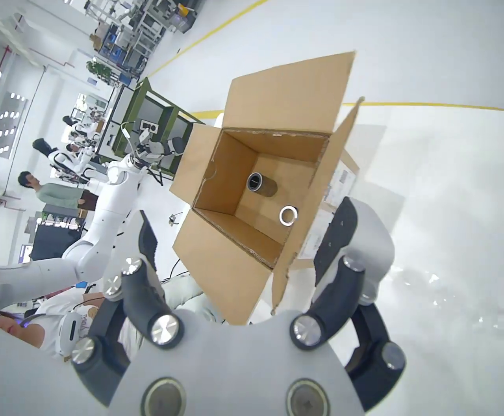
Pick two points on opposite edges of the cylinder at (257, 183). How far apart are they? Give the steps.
True size ≈ 8.6 cm
Edges: (247, 178), (275, 192)
Size in the image = √((275 − 247)² + (192 − 178)²) = 31 px
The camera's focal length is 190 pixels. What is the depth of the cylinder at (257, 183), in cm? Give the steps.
Depth = focal length × true size / size in the image = 190 × 8.6 / 31 = 52.7 cm
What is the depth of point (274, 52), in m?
1.648
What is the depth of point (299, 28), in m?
1.491
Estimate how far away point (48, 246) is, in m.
3.996
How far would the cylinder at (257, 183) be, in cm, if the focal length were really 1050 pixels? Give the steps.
Depth = focal length × true size / size in the image = 1050 × 8.6 / 31 = 291.3 cm
